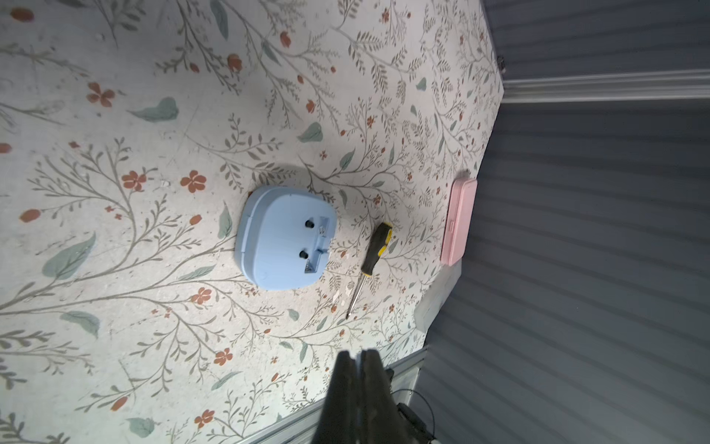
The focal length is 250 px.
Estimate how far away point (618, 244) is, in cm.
51.9
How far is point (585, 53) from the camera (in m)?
0.512
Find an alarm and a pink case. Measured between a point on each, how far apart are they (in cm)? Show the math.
Alarm: at (284, 238), depth ≈ 22.3 cm
Pink case: at (459, 220), depth ≈ 57.6 cm
Gap across the image ≈ 30.6 cm
Depth gap = 57.6 - 22.3 = 35.3 cm
Distance = √(gap across the image² + depth gap²) = √(30.6² + 35.3²) = 46.7 cm
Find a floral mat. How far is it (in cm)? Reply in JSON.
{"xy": [115, 115], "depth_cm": 15.5}
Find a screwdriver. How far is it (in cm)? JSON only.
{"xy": [375, 246], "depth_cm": 37.6}
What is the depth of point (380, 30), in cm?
29.4
